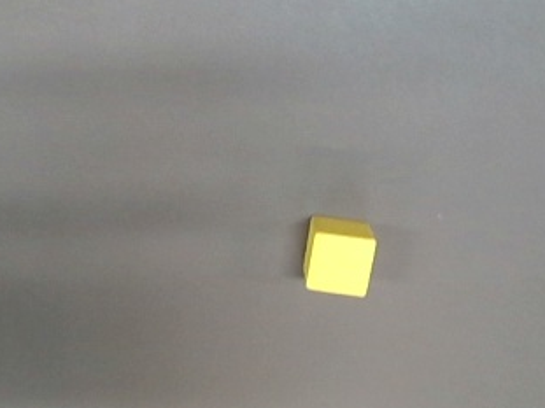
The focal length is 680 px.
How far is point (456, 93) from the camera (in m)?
0.548
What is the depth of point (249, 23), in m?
0.539
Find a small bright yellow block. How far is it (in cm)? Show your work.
Location: (342, 244)
Edge pixels: (334, 293), (345, 219)
Size in pixels = √((345 - 334)² + (293 - 219)²) = 75 px
True size ≈ 6.3 cm
Depth = focal length · true size / size in pixels = 680 · 6.3 / 75 = 57.1 cm
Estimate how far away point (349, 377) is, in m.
0.626
